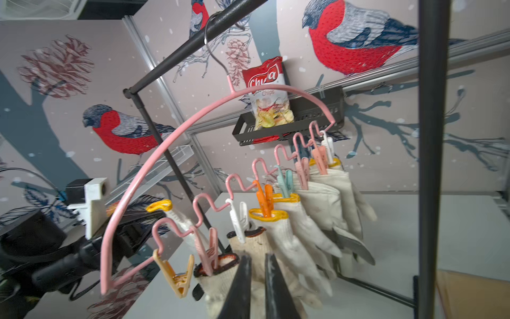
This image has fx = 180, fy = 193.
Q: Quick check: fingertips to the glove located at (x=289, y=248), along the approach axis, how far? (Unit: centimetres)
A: 13.5
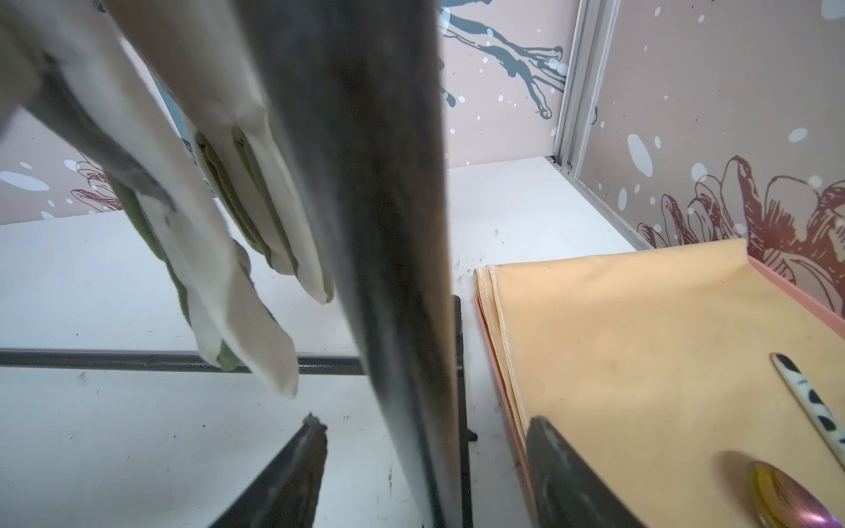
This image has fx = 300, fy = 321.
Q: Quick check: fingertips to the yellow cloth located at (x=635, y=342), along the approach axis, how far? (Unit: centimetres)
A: 11.5
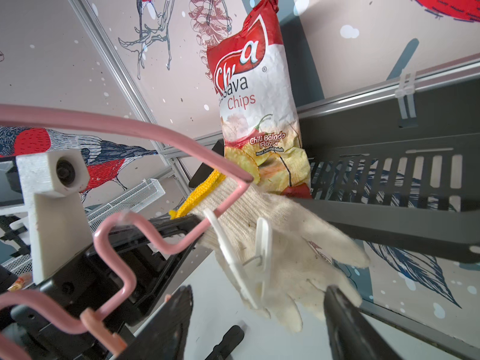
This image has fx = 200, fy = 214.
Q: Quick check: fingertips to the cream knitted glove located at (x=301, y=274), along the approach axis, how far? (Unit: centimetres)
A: 7.6
